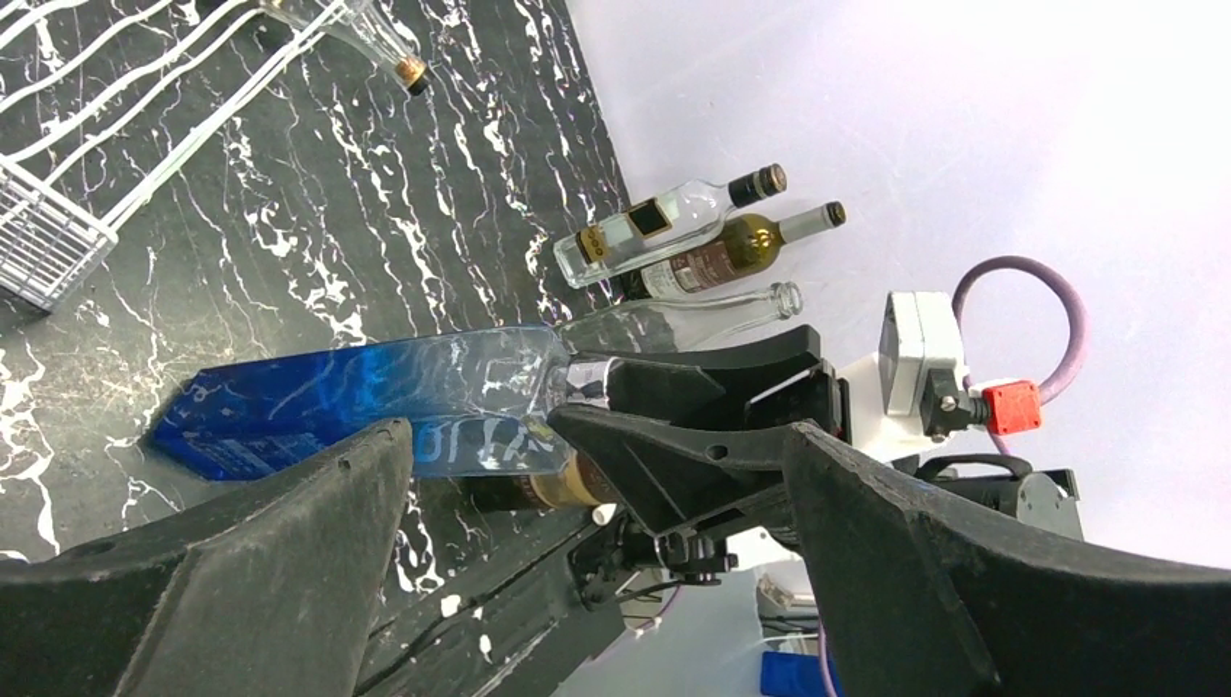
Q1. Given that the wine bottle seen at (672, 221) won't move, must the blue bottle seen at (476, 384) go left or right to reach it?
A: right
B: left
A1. A

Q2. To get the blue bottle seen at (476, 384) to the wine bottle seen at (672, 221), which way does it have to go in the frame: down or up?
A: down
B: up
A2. B

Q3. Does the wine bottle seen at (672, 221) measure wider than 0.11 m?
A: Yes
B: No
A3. B

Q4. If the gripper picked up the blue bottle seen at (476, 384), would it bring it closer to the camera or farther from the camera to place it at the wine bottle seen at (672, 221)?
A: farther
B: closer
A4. A

